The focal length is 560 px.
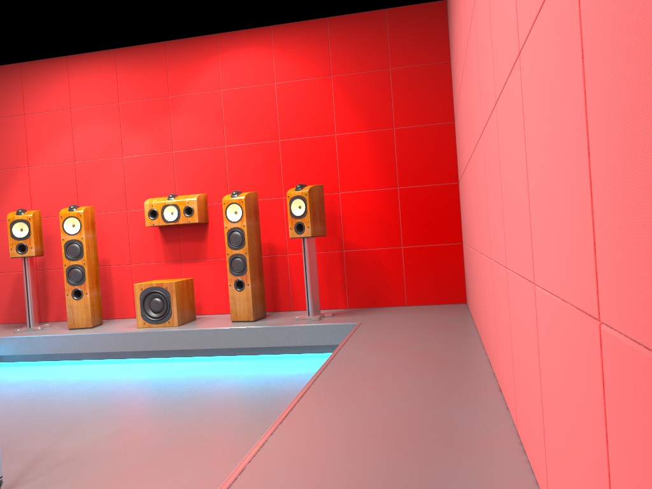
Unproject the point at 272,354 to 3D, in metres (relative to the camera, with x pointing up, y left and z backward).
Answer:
(-0.85, 0.42, -4.38)

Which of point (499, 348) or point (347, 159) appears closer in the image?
point (499, 348)

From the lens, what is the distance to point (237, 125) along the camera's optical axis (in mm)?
5002

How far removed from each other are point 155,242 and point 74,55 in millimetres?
1922

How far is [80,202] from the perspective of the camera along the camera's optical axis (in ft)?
17.5

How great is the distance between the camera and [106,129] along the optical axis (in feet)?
17.2

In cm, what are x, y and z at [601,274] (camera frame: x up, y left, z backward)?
(-4, -35, -71)

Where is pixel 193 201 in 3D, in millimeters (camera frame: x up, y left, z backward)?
(370, 1142, -4858)

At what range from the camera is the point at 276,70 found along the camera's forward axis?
4918 millimetres

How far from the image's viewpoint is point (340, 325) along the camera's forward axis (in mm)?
4067

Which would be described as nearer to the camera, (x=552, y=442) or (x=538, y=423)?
(x=552, y=442)

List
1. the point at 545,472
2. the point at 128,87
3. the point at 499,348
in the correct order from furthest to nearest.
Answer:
1. the point at 128,87
2. the point at 499,348
3. the point at 545,472

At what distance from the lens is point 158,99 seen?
514 centimetres

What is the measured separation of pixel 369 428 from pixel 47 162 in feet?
15.5

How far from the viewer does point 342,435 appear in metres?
1.80

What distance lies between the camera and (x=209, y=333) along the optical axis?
4264mm

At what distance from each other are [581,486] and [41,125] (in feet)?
18.6

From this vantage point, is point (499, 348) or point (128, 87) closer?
point (499, 348)

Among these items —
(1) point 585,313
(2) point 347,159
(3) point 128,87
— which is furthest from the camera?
(3) point 128,87

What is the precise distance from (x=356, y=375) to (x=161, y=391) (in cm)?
153

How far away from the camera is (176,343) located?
4.32 metres

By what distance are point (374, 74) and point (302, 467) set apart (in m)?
3.82

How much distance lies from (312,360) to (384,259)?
1172 millimetres
